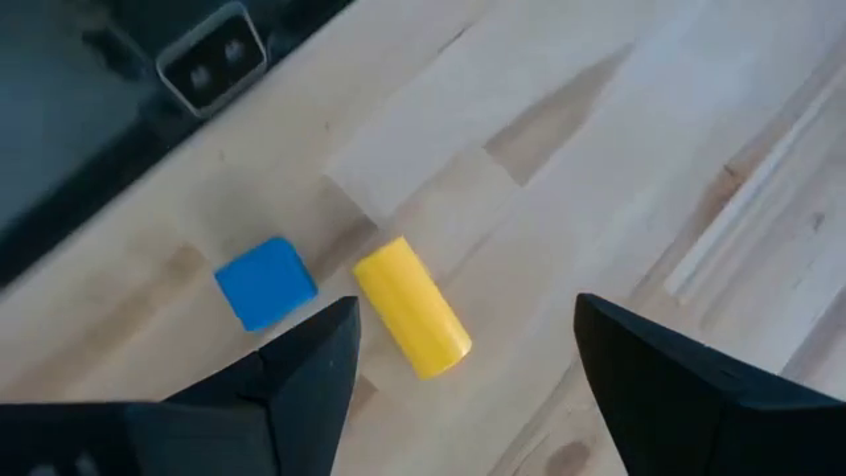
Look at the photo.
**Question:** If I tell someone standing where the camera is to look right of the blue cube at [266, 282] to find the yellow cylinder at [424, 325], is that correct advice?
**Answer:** yes

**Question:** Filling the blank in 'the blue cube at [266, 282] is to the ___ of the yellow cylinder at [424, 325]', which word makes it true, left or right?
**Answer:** left

